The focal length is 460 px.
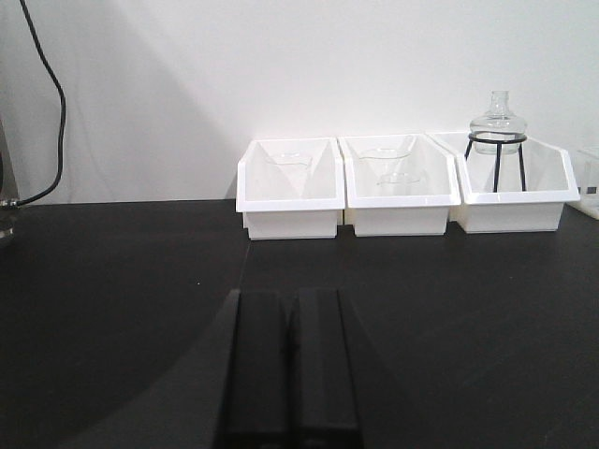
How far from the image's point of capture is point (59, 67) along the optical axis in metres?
0.80

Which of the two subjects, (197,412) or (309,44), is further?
(309,44)

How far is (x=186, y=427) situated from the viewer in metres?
0.06

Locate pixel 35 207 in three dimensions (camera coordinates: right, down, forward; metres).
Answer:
(-0.482, 0.005, 0.882)

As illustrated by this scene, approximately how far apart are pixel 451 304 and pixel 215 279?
270 millimetres

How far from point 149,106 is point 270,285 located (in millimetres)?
452

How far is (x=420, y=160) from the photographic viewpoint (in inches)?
29.69

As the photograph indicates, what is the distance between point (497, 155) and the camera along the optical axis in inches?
26.38

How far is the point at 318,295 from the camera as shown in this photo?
0.11 m

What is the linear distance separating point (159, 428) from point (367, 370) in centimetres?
3.7

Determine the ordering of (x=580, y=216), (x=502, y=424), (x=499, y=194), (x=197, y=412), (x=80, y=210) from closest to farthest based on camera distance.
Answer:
(x=197, y=412) → (x=502, y=424) → (x=499, y=194) → (x=580, y=216) → (x=80, y=210)

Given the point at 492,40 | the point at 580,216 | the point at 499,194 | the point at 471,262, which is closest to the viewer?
the point at 471,262

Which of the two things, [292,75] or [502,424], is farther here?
[292,75]

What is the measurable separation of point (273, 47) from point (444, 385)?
0.60 meters

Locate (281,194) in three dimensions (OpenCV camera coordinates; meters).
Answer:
(-0.015, -0.017, 0.784)

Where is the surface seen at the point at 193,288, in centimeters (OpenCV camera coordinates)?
(-11.4, 9.9, 54.5)

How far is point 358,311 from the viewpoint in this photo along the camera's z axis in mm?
482

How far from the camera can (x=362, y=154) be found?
0.76 meters

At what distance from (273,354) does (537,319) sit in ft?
1.46

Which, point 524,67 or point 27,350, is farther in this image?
point 524,67

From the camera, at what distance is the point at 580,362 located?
390 millimetres

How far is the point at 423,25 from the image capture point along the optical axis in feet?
2.52

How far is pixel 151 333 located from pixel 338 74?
534 mm
